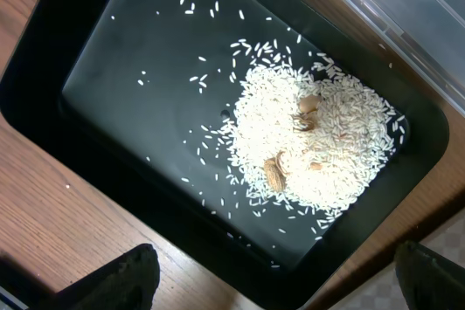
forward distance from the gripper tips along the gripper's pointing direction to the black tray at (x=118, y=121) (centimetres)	15.6
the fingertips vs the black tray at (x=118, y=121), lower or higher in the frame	lower
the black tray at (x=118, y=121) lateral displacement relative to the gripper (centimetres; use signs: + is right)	-13.1
